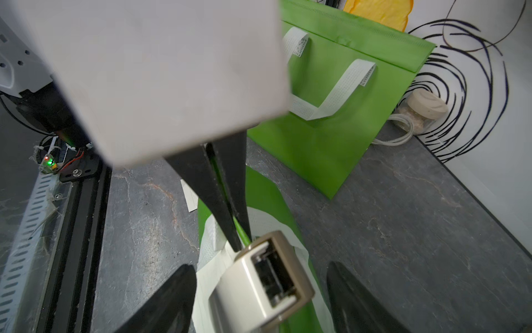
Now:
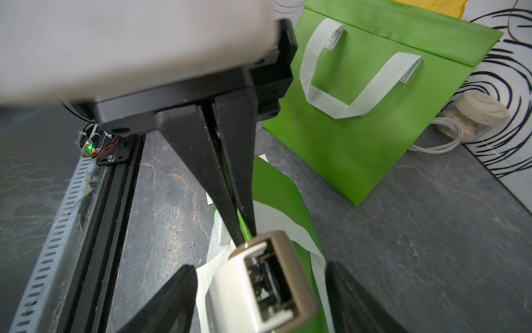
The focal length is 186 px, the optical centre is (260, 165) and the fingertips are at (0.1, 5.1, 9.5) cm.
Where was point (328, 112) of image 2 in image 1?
[300, 114]
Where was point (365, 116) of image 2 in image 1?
[332, 117]
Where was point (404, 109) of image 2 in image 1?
[365, 108]
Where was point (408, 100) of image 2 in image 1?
[367, 100]
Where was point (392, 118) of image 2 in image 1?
[356, 117]
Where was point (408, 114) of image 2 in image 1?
[368, 112]
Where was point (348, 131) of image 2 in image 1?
[319, 131]
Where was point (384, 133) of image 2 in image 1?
[350, 131]
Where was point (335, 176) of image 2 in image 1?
[310, 173]
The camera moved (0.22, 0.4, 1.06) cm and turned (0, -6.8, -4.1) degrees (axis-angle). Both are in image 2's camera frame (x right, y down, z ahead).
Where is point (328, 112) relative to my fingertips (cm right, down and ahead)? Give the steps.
Match in image 1: (300, 114)
Lens distortion: small
Without the rotation = (300, 114) rotated by (0, 6.8, 4.1) degrees = (328, 116)
Shift in y = 116 - 112 = 4 px, too small to triangulate
Depth ≈ 29.0 cm
Right of the camera ≈ 10.6 cm
Down from the camera ≈ -7.8 cm
Offset = (right, down, depth) - fingertips = (10.6, -7.8, 29.0) - (0.1, 5.1, 9.5) = (10.5, -12.9, 19.5) cm
Between the fingers? no
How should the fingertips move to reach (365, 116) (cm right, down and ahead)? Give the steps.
Match in image 1: (332, 117)
Lens distortion: small
Without the rotation = (332, 117) rotated by (0, 6.8, 4.1) degrees = (362, 121)
Shift in y = 121 - 116 = 5 px, too small to triangulate
Depth ≈ 26.6 cm
Right of the camera ≈ 15.0 cm
Down from the camera ≈ -6.5 cm
Offset = (right, down, depth) - fingertips = (15.0, -6.5, 26.6) - (0.1, 5.1, 9.5) = (14.9, -11.6, 17.1) cm
Between the fingers? no
